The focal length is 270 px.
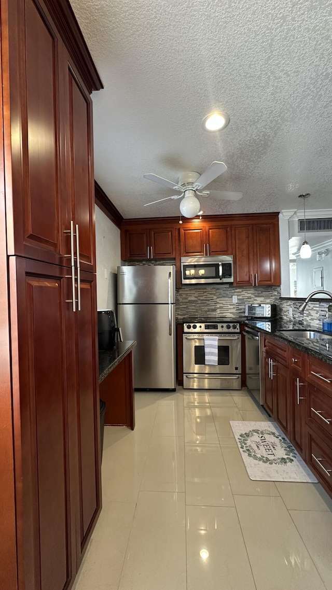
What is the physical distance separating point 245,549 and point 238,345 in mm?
2331

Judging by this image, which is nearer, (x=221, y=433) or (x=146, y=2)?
(x=146, y=2)

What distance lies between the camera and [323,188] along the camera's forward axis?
2.87 m

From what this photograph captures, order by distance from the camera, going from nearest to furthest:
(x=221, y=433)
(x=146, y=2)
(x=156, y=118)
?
(x=146, y=2)
(x=156, y=118)
(x=221, y=433)

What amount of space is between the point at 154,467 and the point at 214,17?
98.3 inches

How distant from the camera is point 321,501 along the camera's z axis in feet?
5.18

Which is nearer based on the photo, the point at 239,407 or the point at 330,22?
the point at 330,22

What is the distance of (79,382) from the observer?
3.65ft

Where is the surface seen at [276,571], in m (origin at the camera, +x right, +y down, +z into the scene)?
(0.48, 1.22, 1.17)

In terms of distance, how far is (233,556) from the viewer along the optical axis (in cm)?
123

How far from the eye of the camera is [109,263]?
10.7 ft

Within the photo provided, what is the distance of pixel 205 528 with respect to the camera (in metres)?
1.38

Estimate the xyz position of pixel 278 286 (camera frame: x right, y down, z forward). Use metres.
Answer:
(1.64, -0.13, 3.89)

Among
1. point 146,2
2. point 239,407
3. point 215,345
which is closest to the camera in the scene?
point 146,2

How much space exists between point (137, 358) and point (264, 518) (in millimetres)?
2204

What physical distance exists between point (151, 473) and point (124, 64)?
7.90 ft

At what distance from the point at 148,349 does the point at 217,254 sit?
1.64 meters

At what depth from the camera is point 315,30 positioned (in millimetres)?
1109

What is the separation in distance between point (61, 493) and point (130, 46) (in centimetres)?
183

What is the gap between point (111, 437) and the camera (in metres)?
2.32

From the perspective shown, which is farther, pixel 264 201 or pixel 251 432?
pixel 264 201

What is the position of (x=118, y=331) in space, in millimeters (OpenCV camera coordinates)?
(-423, 318, 2342)

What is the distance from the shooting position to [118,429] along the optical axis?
2459 millimetres
